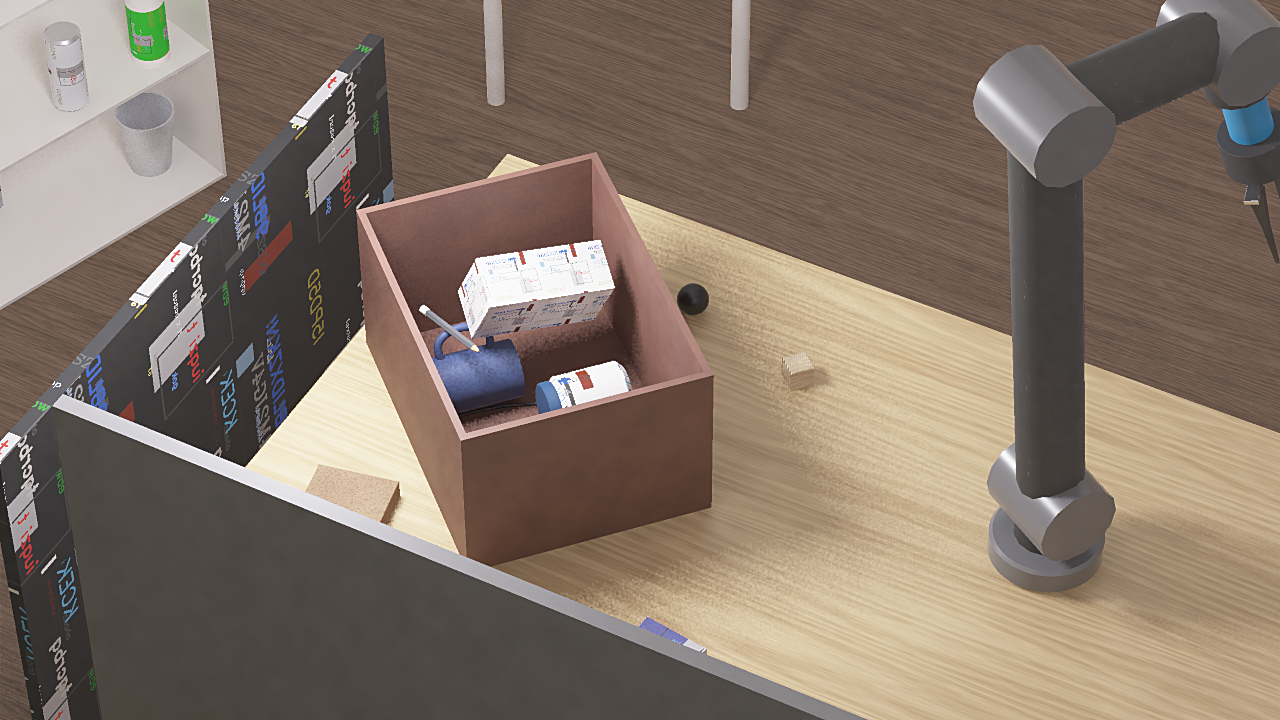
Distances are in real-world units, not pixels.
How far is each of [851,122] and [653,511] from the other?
5.334 ft

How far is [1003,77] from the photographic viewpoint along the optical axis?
3878 mm

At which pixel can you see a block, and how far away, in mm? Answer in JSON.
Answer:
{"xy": [797, 371], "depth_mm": 4577}

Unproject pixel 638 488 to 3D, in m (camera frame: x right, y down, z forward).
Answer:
(-0.002, 0.148, 4.393)

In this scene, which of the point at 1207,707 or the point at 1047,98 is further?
the point at 1207,707

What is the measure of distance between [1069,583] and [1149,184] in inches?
62.49

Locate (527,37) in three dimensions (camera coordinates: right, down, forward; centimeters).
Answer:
(-17.9, -51.3, 607.5)

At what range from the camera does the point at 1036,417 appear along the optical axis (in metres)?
4.192

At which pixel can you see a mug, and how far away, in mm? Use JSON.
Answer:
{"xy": [479, 372], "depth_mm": 4523}

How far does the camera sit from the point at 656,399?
430.0cm

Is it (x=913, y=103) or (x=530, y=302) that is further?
(x=913, y=103)

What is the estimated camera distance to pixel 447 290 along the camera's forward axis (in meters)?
4.631

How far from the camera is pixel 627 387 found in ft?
14.736

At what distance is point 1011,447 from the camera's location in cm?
433.8

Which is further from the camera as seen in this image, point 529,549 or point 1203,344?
point 1203,344

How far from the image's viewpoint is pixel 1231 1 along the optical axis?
157.72 inches

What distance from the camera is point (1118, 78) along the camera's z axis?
3906 mm

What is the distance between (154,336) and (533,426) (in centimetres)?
58.4

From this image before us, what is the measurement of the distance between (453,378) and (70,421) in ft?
1.979
